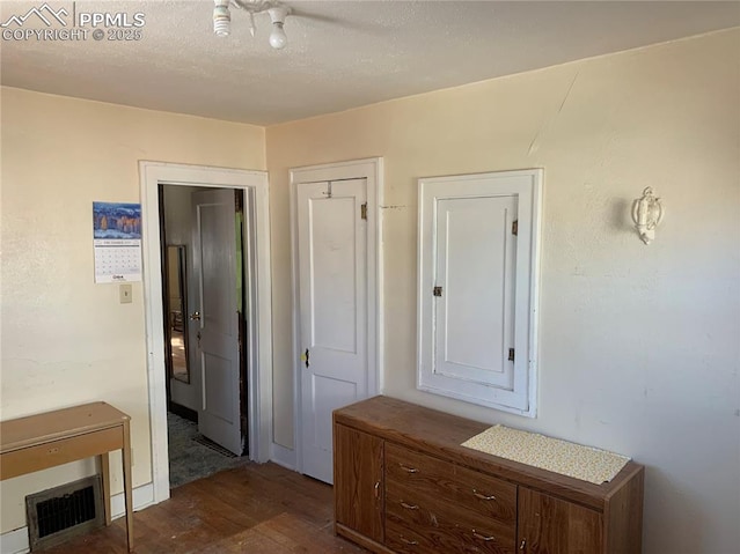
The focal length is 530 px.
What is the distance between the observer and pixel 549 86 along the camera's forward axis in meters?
2.40

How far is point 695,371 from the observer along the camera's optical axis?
2.09 m

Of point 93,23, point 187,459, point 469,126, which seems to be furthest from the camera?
point 187,459

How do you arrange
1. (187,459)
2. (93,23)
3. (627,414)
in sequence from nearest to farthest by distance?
(93,23) → (627,414) → (187,459)

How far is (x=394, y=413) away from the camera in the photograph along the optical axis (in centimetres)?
284

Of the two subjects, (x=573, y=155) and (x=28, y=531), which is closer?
(x=573, y=155)

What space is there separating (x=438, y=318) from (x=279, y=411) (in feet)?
5.38

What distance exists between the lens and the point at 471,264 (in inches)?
107

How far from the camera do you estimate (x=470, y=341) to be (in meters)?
2.75

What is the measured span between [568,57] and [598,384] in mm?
1425

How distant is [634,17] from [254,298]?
9.34ft

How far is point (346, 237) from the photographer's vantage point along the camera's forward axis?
3.30m

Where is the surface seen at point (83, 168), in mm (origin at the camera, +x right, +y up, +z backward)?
(-1587, 604, -2945)

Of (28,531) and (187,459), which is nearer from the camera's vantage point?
(28,531)

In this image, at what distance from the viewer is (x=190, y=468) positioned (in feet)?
12.6

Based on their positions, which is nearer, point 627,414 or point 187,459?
point 627,414

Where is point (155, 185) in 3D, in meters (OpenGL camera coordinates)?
(-1.30, 0.56, -3.23)

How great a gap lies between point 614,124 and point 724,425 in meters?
1.28

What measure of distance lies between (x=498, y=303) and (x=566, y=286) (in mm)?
353

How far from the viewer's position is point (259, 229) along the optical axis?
3780 mm

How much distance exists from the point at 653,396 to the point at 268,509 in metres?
2.31

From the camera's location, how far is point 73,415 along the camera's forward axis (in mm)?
2793

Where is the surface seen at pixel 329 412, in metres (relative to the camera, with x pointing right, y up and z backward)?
(-0.27, -0.90, -3.51)
